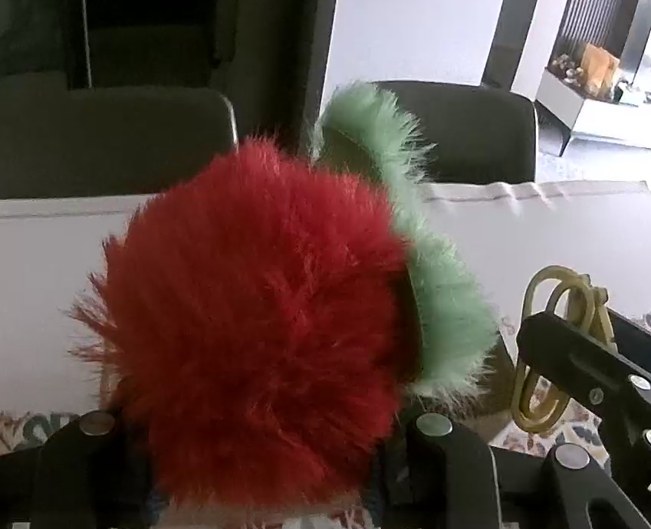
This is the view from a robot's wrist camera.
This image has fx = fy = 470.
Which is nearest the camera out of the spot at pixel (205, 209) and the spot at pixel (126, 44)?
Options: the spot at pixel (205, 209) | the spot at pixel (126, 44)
the spot at pixel (205, 209)

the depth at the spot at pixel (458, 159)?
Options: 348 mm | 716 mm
716 mm

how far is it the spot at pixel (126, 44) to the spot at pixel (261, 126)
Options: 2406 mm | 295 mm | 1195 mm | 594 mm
594 mm

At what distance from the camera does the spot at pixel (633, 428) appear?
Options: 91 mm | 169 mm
91 mm

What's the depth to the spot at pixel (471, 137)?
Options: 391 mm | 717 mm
717 mm

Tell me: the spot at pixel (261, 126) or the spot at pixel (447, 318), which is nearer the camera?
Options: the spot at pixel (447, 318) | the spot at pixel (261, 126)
the spot at pixel (447, 318)

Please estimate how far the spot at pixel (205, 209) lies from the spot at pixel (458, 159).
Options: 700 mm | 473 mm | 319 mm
700 mm

